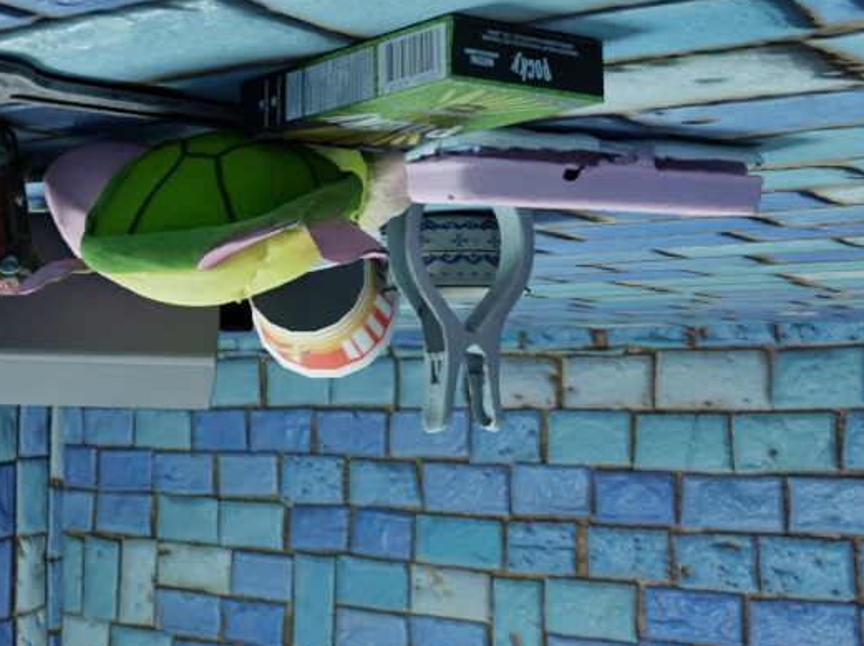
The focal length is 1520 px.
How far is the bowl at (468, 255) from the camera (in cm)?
118.4
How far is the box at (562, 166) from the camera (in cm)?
84.7
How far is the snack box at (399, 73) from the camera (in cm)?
64.9
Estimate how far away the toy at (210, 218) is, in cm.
74.6
